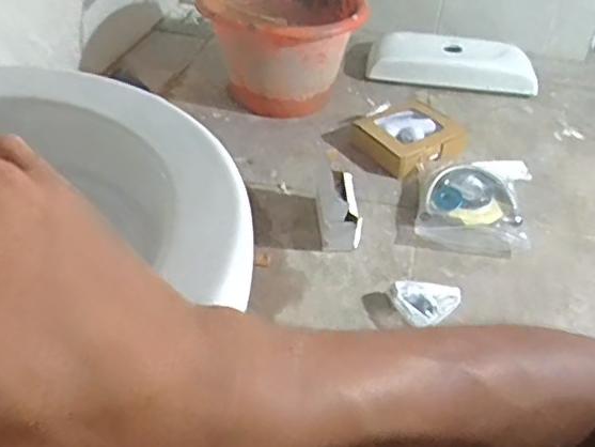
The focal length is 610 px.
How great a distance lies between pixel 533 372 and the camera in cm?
26.3

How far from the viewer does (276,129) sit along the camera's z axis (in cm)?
107.9

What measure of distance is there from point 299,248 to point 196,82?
592 millimetres

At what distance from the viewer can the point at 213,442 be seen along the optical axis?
0.559ft

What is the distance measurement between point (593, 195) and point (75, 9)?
966 mm

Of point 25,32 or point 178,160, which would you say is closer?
point 178,160

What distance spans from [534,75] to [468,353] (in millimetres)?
1080

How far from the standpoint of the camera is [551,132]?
111.5 cm

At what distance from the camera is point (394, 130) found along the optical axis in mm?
1026

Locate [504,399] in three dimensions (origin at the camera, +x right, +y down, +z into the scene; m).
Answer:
(0.085, 0.072, 0.246)

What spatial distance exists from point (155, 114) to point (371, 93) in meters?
0.81

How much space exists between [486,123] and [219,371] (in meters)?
1.02

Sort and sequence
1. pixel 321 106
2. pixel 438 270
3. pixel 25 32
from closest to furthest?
pixel 438 270 < pixel 25 32 < pixel 321 106

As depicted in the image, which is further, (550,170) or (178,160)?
(550,170)

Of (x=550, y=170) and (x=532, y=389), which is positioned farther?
(x=550, y=170)

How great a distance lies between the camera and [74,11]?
1.10 m

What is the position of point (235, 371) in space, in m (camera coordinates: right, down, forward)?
(-0.018, 0.044, 0.183)

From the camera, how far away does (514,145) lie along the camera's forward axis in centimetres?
108.8

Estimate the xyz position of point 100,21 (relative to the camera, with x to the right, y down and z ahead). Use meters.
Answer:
(-0.370, -0.380, 1.164)

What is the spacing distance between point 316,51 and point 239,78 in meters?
0.16

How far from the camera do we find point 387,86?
1.20 meters

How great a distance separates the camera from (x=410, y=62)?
1207mm

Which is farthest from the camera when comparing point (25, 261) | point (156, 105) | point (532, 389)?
point (156, 105)
